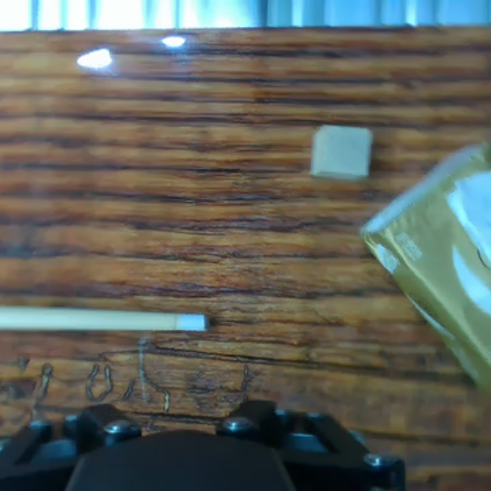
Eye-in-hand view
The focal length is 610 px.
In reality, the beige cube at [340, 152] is 4 centimeters wide.
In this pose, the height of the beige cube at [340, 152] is 3 centimeters.
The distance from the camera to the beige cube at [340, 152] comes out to 40 centimeters.
